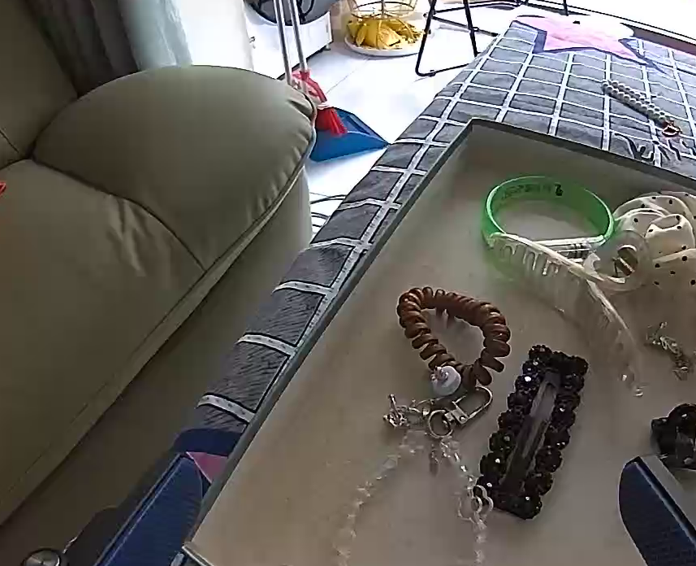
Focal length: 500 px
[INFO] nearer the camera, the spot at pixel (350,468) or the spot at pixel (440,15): The spot at pixel (350,468)
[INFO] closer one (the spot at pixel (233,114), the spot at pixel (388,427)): The spot at pixel (388,427)
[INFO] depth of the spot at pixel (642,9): 65 inches
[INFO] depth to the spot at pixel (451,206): 11 inches
